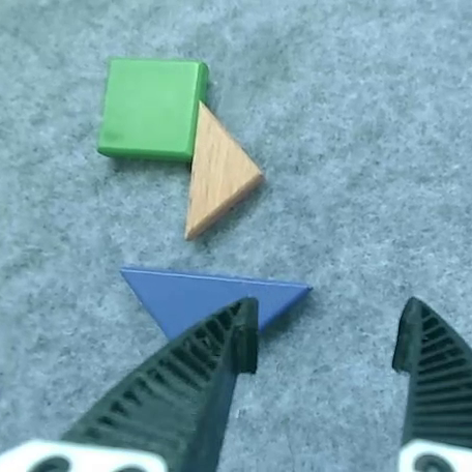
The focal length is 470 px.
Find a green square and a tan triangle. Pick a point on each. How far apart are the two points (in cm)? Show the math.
Green square: at (152, 111), depth ~ 16.4 cm
Tan triangle: at (217, 177), depth ~ 15.9 cm
Gap across the image ~ 3.4 cm
Depth gap = 16.4 - 15.9 = 0.5 cm
Distance = sqrt(gap across the image**2 + depth gap**2) = sqrt(3.4**2 + 0.5**2) = 3.4 cm
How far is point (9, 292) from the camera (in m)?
0.17
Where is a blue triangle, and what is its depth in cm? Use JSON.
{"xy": [207, 295], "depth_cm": 15.4}
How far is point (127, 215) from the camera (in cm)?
17.1
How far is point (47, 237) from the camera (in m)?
0.17
